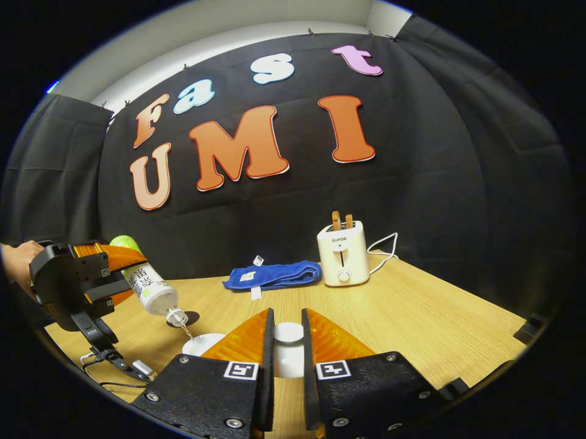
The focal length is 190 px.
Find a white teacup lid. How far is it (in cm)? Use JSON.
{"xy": [289, 331], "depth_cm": 11.4}
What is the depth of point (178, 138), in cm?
65.4
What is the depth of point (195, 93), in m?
0.647
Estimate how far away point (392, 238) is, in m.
0.590
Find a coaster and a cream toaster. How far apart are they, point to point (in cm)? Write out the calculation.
Coaster: at (194, 316), depth ≈ 37.8 cm
Cream toaster: at (343, 253), depth ≈ 41.1 cm
Gap in the image plane ≈ 38.6 cm
Depth gap = 41.1 - 37.8 = 3.3 cm
Distance = √(gap in the image plane² + depth gap²) = √(38.6² + 3.3²) = 38.7 cm
